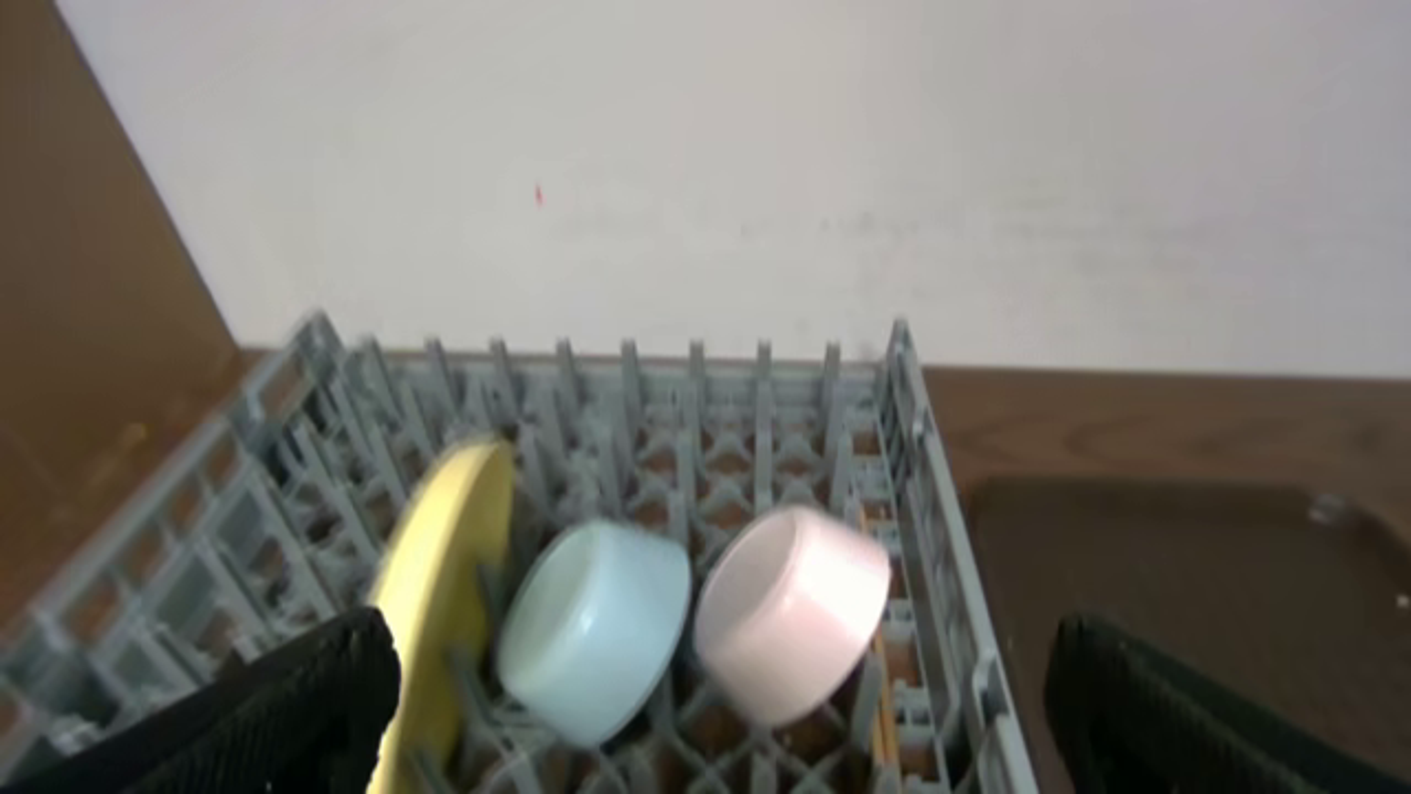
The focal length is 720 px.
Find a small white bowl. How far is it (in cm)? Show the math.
Position in the image: (596, 618)
Edge pixels: (546, 723), (642, 531)
Size in the image = √((642 − 546)² + (723 − 531)²) = 215 px
Real size ≈ 10.3 cm
Distance = focal length × real size / size in the image = 720 × 10.3 / 215 = 34.5 cm
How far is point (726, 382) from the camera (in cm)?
62.3
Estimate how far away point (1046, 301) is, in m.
0.629
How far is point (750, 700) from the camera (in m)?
0.354
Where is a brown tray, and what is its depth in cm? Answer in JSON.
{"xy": [1251, 576], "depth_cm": 48.1}
